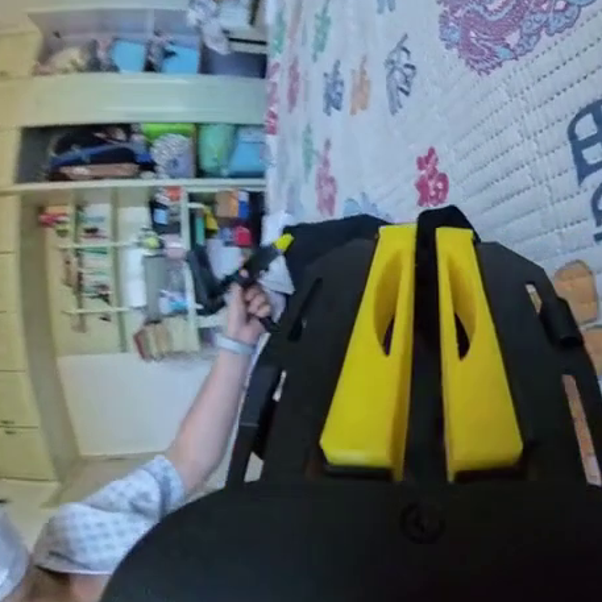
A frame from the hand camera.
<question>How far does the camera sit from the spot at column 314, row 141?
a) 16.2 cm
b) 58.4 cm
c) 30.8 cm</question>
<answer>b) 58.4 cm</answer>
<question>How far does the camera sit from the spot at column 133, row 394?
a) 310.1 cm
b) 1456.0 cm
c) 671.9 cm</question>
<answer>a) 310.1 cm</answer>
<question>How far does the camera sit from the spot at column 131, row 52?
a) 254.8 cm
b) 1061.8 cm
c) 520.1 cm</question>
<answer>a) 254.8 cm</answer>
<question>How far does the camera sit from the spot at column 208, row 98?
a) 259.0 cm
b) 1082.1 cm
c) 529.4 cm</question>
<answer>a) 259.0 cm</answer>
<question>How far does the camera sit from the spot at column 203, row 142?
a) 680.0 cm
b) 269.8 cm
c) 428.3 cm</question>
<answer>b) 269.8 cm</answer>
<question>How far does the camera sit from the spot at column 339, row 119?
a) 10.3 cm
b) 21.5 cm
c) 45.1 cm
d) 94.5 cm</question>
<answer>c) 45.1 cm</answer>
